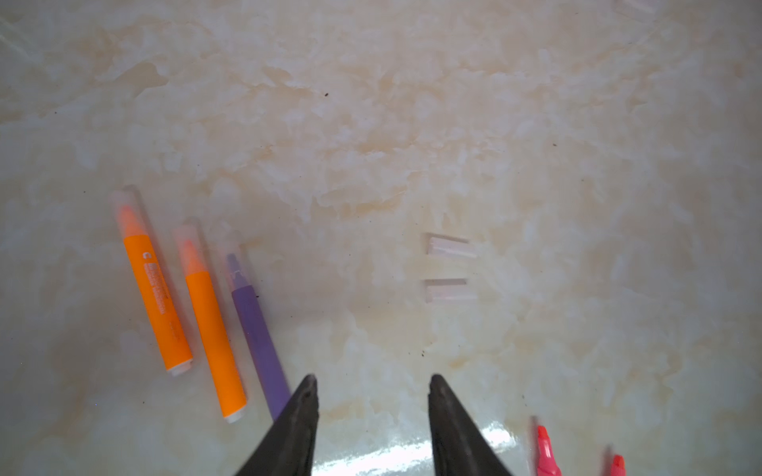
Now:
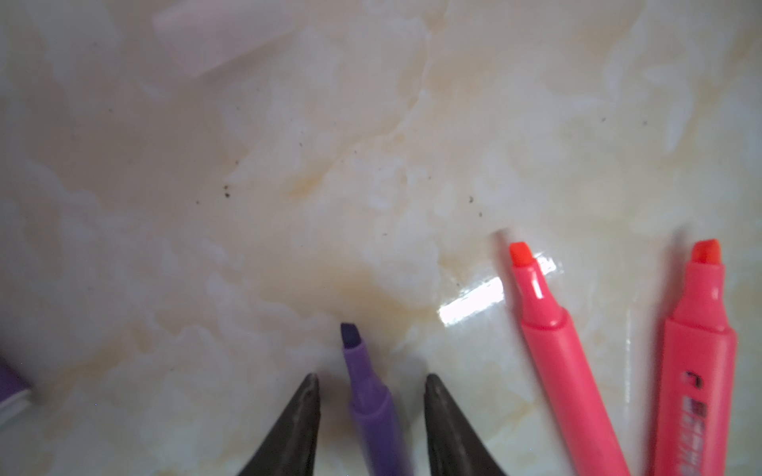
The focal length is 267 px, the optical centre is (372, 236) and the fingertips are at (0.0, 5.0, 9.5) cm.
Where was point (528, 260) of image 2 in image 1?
[545, 436]
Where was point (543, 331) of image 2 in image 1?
[548, 475]
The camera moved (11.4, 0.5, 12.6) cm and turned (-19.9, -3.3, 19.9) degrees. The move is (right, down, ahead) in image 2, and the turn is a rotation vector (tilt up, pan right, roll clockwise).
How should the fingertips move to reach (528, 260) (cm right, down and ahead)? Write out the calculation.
Match in image 1: (545, 436)
Lens distortion: small
Without the rotation = (545, 436) rotated by (19.9, 3.3, -19.9) degrees = (580, 262)
Disparity in x = 580 - 528 = 52 px
Pixels from centre = 580 - 372 = 208 px
Depth = (focal length * move right - pixels from centre * move ahead) / disparity = (267 * 11.4 - 208 * 12.6) / 52 = (3043.8 - 2620.8) / 52 = 423 / 52 = 8.1 cm
Right of the camera = (x - centre x) * depth / focal length = (528 - 372) * 8.1 / 267 = 4.7 cm
Down from the camera = (y - centre y) * depth / focal length = (260 - 236) * 8.1 / 267 = 0.7 cm
From the fingertips = (right, down, depth) - fingertips = (4.7, 0.7, 8.1) - (0.0, 5.0, 9.5) = (4.7, -4.3, -1.4) cm
If I closed now, would that point be between the fingertips? no
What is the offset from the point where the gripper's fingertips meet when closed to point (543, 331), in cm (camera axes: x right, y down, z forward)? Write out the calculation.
Match in image 1: (548, 475)
Lens distortion: small
Without the rotation = (548, 475) rotated by (19.9, 3.3, -19.9) degrees = (586, 290)
Disparity in x = 586 - 543 = 43 px
Pixels from centre = 586 - 372 = 214 px
Depth = (focal length * move right - pixels from centre * move ahead) / disparity = (267 * 11.4 - 214 * 12.6) / 43 = (3043.8 - 2696.4) / 43 = 347.4 / 43 = 8.1 cm
Right of the camera: about 5.2 cm
Down from the camera: about 2.7 cm
From the fingertips = (right, down, depth) - fingertips = (5.2, 2.7, 8.1) - (0.0, 5.0, 9.5) = (5.2, -2.3, -1.4) cm
If I closed now, would that point be between the fingertips? no
